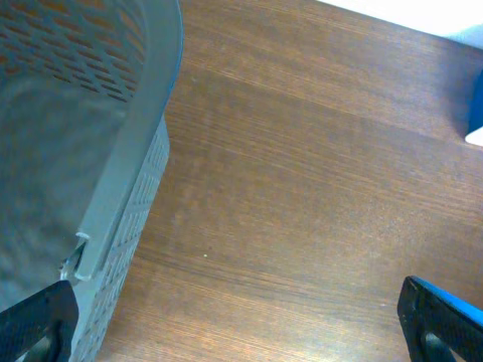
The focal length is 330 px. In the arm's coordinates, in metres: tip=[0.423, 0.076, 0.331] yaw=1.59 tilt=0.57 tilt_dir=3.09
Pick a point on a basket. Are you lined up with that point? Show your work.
Basket: pixel (48, 71)
Spot straight below the gripper: (227, 235)
Gap right in the image ≈ -0.222 m
Gap up in the image ≈ 0.197 m
Image right, in the arm's axes = (cos(yaw), sin(yaw)) = (cos(1.59), sin(1.59)) = (-0.019, 1.000)
Image up, in the arm's axes = (-sin(yaw), cos(yaw)) = (-1.000, -0.019)
Move = gap right × image right + gap up × image up = -0.222 × (-0.019, 1.000) + 0.197 × (-1.000, -0.019) = (-0.193, -0.226) m
Target = tip + move = (0.423, 0.076) + (-0.193, -0.226) = (0.230, -0.150) m
Length of the move = √((-0.193)² + (-0.226)²) = 0.297 m
Lined up (within 0.02 m)? 0.297 ≥ 0.02, so no
